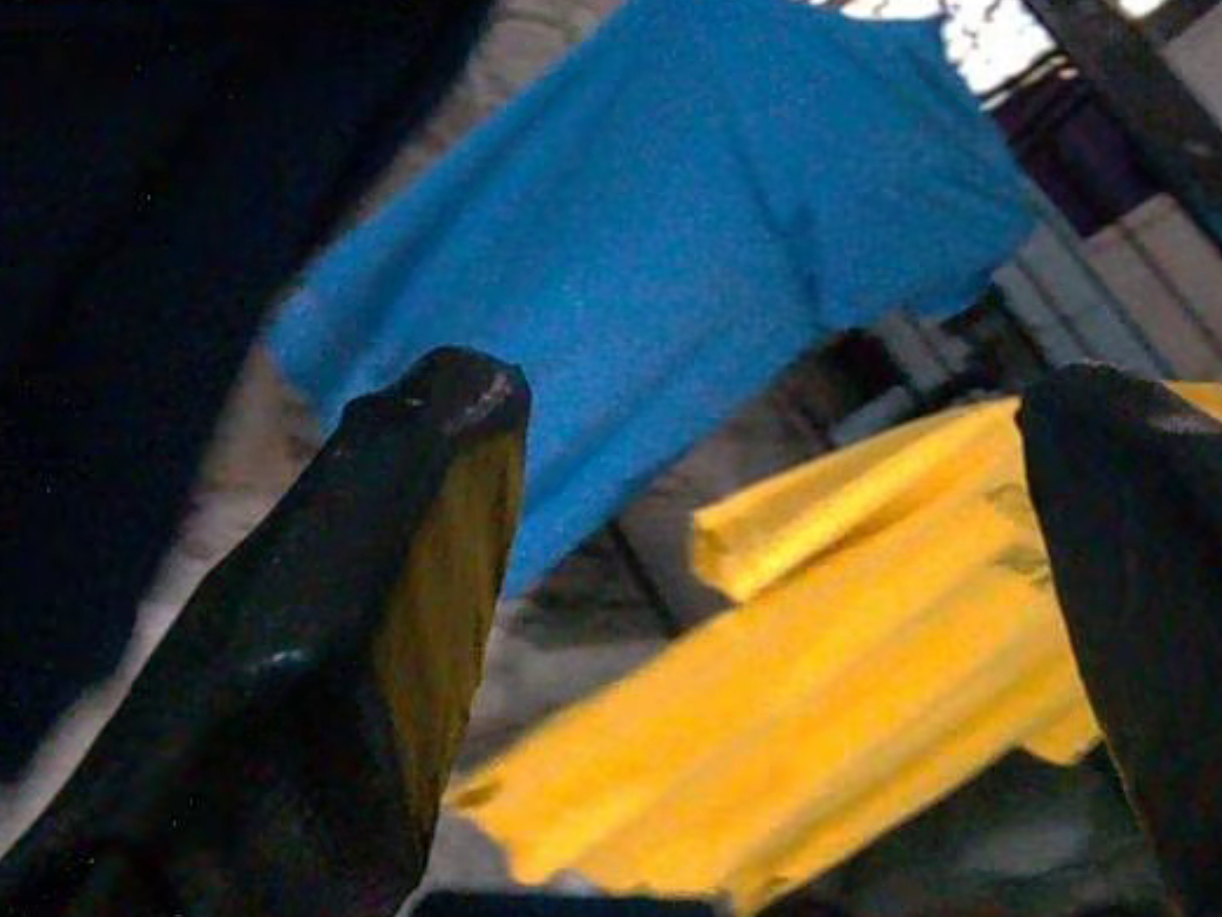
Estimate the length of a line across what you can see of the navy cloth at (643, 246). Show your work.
True size ≈ 33.8 cm
Endpoints: (538, 82), (742, 400)
Size in the image = √((742 − 538)² + (400 − 82)²) = 378 px
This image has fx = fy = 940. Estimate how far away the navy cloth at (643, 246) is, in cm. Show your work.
Depth = focal length × true size / size in the image = 940 × 33.8 / 378 = 84.1 cm
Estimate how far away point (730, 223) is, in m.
0.81
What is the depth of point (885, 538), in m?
0.62
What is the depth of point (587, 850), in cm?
80.5
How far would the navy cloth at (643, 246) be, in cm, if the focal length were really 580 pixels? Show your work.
Depth = focal length × true size / size in the image = 580 × 33.8 / 378 = 51.9 cm
